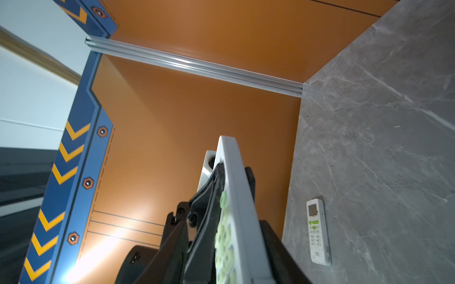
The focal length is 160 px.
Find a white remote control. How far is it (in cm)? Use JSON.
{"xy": [320, 249], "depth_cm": 38.2}
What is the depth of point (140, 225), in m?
0.625
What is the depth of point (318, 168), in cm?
47.3
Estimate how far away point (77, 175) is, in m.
0.642
